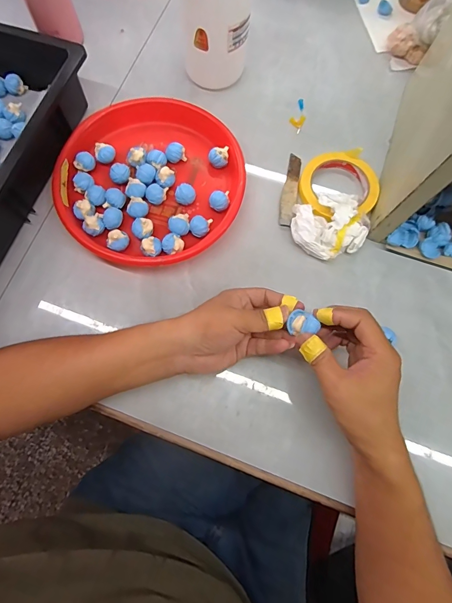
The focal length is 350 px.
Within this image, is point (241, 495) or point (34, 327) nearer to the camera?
point (34, 327)

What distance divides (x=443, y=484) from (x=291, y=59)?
61.7 cm

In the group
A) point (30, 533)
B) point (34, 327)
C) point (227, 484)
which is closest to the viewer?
point (30, 533)

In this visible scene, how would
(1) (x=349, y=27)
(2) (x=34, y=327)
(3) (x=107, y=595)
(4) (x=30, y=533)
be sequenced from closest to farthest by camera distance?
(3) (x=107, y=595), (4) (x=30, y=533), (2) (x=34, y=327), (1) (x=349, y=27)

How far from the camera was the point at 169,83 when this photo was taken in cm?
52.7

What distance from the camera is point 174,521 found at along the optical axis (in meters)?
0.473

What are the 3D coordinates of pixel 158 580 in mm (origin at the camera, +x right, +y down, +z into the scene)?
(-68, 274, 371)

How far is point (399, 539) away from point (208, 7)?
61.3 centimetres

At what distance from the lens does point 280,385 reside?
1.421 feet

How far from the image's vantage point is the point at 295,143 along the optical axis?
1.688 ft

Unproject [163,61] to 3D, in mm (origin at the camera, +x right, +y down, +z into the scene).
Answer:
(-102, -394, 537)

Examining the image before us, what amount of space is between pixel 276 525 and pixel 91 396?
0.337 m

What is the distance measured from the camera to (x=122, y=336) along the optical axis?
377 mm

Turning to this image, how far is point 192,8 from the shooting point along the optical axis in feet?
1.356

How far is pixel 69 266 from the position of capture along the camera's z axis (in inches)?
17.84

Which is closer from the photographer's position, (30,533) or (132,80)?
(30,533)

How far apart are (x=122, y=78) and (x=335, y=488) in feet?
2.088

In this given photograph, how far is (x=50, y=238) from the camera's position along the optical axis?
45.9cm

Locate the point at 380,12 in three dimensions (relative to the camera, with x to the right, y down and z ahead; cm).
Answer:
(26.2, -49.3, 57.4)

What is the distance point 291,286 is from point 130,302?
21.1 centimetres

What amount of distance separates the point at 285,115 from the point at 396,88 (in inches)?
7.26

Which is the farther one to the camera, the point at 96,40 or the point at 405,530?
the point at 96,40

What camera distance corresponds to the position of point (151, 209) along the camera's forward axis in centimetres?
47.2
